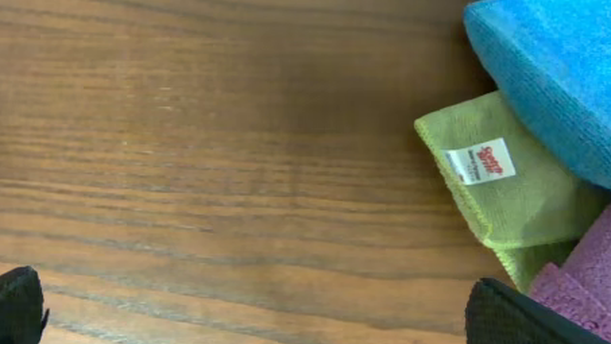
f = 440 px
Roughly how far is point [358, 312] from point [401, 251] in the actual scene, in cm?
4.1
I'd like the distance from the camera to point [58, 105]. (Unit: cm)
24.6
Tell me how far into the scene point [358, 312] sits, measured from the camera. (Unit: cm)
24.6
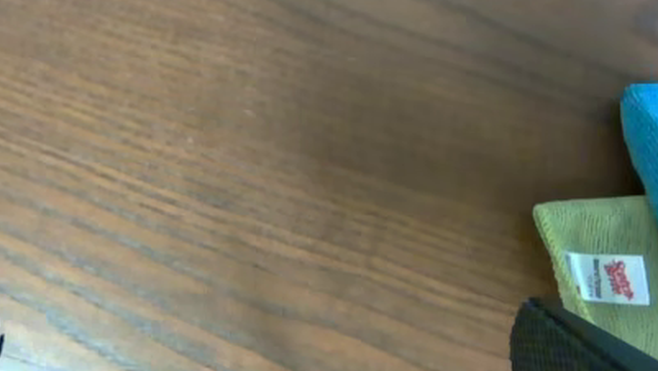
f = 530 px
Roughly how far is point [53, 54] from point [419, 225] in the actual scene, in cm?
20.5
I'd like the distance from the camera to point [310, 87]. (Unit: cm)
27.4
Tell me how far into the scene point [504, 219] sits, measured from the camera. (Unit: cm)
27.8
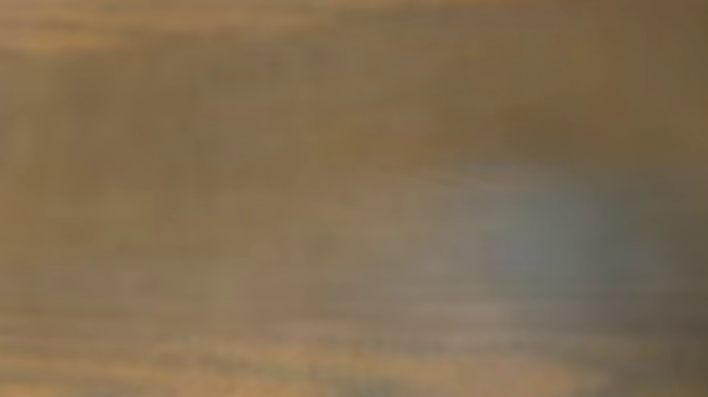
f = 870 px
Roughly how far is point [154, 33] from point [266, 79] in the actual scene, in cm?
7.4
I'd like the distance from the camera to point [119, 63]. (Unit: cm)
43.5
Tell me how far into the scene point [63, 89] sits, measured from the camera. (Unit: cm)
43.5
